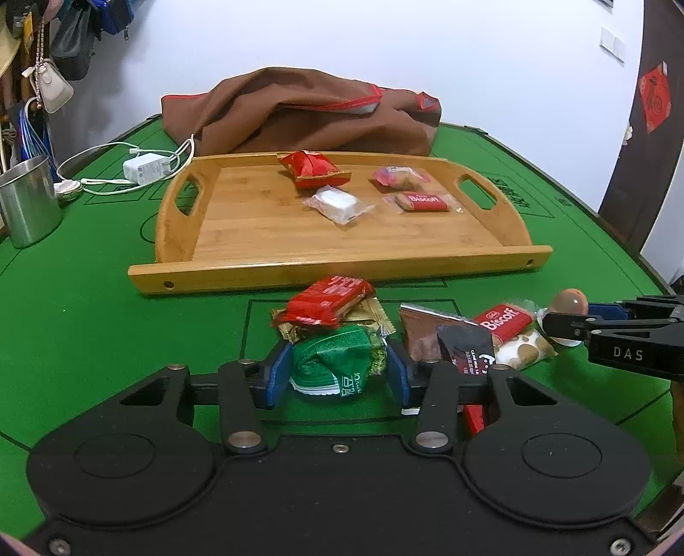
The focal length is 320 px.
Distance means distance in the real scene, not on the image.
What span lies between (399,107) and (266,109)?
271mm

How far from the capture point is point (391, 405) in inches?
6.57

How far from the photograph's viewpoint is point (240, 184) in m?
0.35

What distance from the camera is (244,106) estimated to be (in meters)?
0.37

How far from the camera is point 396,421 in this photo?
0.522 feet

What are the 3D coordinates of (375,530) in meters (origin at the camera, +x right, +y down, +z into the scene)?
(0.005, 0.040, 0.037)

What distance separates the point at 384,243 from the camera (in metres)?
0.28

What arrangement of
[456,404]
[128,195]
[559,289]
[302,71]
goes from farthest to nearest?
[302,71] → [128,195] → [559,289] → [456,404]

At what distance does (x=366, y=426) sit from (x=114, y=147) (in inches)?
27.70

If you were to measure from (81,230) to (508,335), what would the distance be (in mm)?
432

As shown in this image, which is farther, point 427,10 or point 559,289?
point 427,10

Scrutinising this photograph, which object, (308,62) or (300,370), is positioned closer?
(300,370)

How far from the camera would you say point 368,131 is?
1.361 ft

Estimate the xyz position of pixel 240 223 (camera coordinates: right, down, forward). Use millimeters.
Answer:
(-94, -44, 287)

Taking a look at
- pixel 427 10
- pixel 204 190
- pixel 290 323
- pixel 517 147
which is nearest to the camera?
pixel 290 323

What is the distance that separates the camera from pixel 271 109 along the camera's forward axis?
0.36m

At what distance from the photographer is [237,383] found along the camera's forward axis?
88 mm

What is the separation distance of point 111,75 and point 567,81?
148.3 cm

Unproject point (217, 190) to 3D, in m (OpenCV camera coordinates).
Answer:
(-0.141, -0.092, 0.340)

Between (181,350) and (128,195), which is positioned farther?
(128,195)

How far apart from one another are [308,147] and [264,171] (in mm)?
75

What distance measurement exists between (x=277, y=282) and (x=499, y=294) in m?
0.19

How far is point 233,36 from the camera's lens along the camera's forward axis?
0.65m
